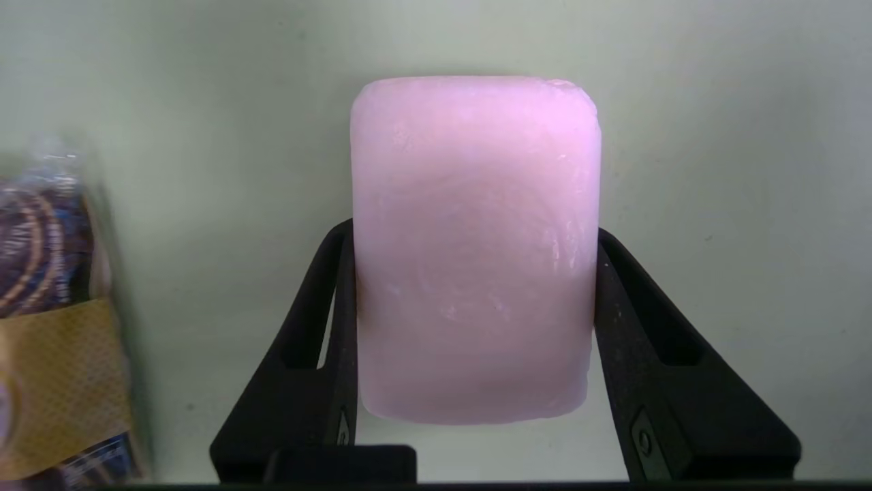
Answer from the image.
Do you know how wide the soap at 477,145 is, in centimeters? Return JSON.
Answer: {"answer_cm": 6.5}
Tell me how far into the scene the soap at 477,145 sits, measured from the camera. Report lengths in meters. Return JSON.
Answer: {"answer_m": 0.111}
